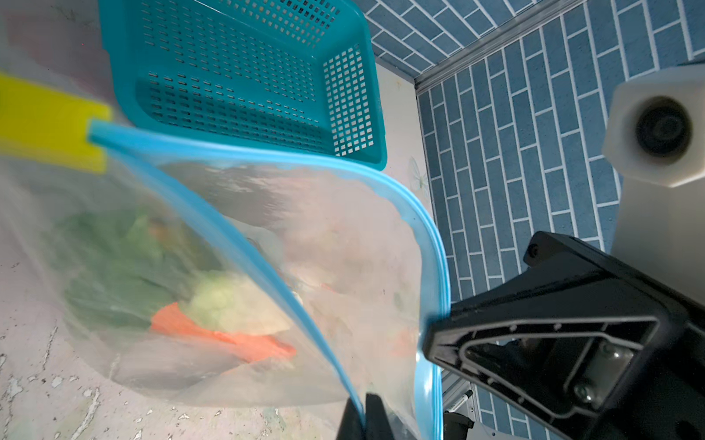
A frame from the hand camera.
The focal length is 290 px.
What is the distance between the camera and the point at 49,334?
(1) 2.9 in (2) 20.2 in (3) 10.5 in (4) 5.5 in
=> (3)
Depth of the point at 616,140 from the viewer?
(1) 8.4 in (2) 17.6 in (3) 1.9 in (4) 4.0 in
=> (4)
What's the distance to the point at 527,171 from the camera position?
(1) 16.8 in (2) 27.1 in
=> (2)
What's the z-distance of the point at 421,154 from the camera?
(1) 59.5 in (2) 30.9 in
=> (2)
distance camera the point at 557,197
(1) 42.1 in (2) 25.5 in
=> (2)
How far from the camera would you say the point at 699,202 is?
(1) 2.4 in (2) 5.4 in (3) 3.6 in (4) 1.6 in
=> (3)
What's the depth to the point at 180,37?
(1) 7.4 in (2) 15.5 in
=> (2)
